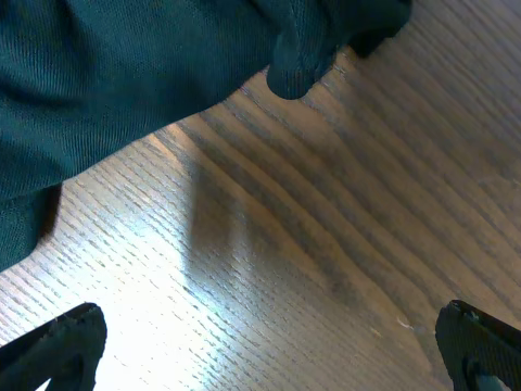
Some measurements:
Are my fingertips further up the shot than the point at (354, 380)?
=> Yes.
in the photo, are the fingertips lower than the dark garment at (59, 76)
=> Yes.
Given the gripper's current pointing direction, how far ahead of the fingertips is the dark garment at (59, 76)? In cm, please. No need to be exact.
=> About 6 cm, forward only.
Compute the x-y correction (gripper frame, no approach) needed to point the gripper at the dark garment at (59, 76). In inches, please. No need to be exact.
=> Move the gripper 3 in left and 2 in up.
